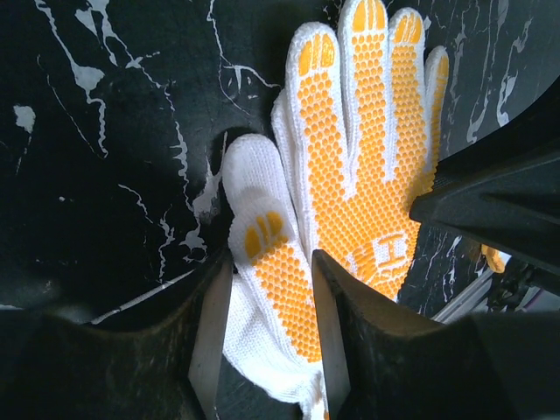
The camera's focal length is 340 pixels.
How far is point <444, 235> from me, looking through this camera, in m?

0.281 metres

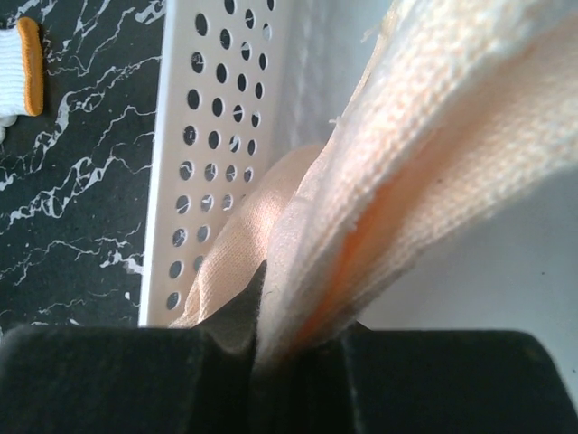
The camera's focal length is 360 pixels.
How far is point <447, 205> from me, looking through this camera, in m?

0.065 metres

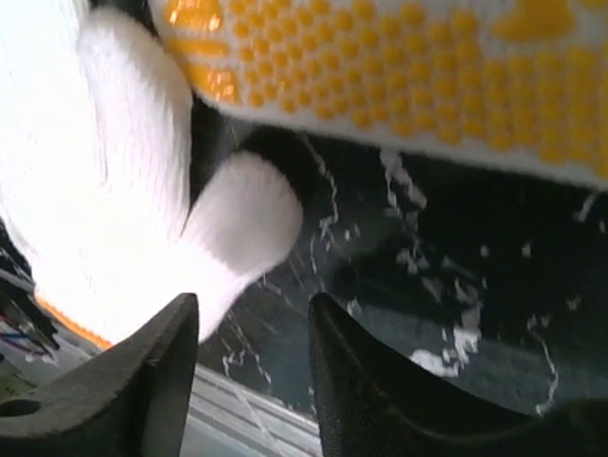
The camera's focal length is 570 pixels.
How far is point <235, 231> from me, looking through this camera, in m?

0.133 metres

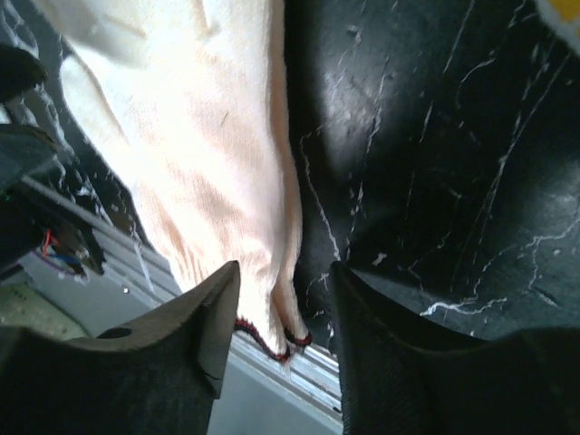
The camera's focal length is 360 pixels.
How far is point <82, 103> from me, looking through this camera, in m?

0.178 metres

